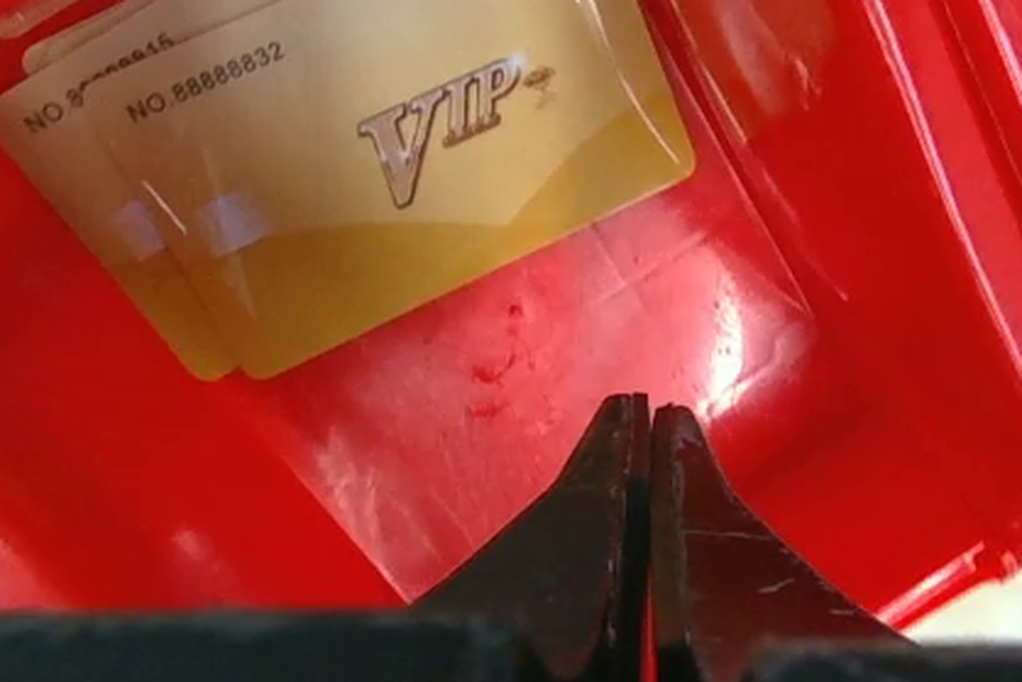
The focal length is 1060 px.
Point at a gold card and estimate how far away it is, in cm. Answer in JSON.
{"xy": [424, 118], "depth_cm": 17.3}
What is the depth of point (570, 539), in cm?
9.4
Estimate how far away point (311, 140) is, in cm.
16.9
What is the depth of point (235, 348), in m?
0.175
